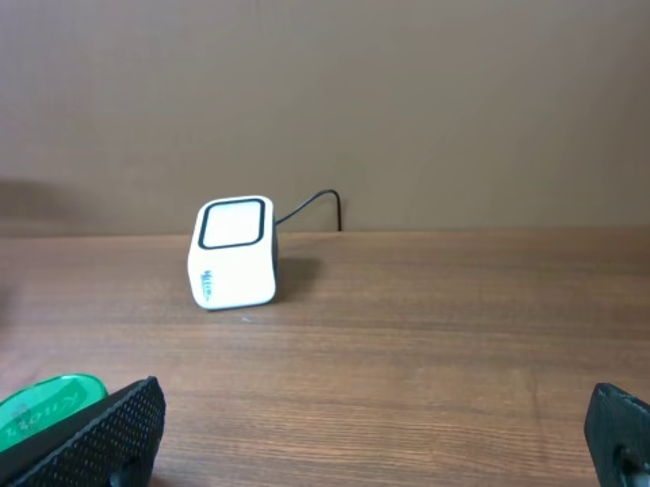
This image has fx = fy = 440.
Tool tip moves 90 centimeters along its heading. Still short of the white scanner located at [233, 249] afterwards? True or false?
False.
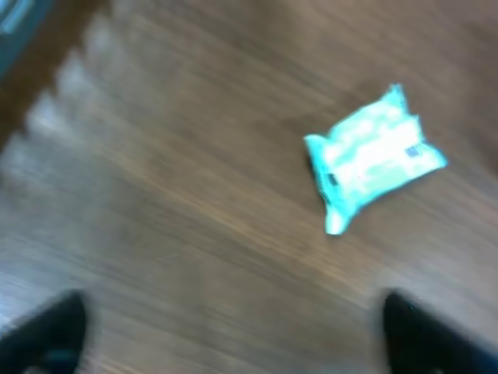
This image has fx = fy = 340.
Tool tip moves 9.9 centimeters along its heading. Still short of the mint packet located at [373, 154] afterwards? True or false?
True.
